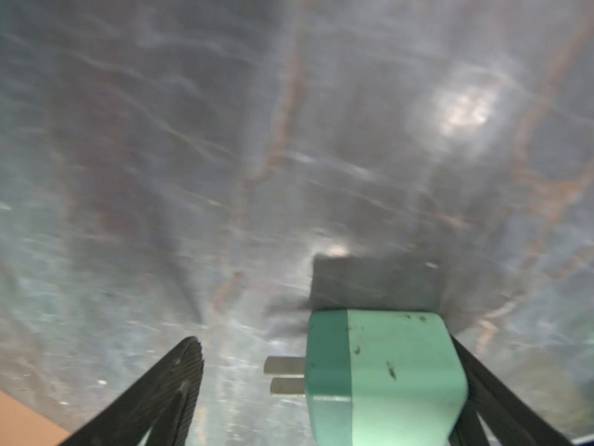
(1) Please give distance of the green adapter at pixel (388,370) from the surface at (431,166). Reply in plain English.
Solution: It's about 5.6 cm.
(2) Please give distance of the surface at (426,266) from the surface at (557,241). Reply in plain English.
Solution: It's about 3.6 cm.
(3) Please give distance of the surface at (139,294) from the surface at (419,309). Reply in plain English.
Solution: It's about 11.1 cm.
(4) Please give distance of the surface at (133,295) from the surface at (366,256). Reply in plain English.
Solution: It's about 9.6 cm.
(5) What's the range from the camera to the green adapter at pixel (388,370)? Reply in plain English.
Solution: Depth: 7.3 cm.
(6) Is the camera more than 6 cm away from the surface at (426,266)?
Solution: yes
